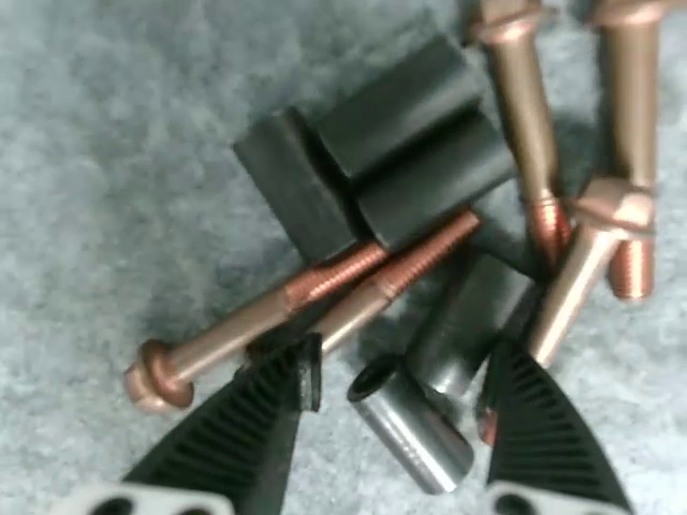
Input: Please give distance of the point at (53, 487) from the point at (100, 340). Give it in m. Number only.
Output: 0.053
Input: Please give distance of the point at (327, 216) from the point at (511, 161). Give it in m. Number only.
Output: 0.043
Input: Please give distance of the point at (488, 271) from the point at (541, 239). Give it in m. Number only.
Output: 0.016
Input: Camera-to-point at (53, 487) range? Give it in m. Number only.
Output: 0.146
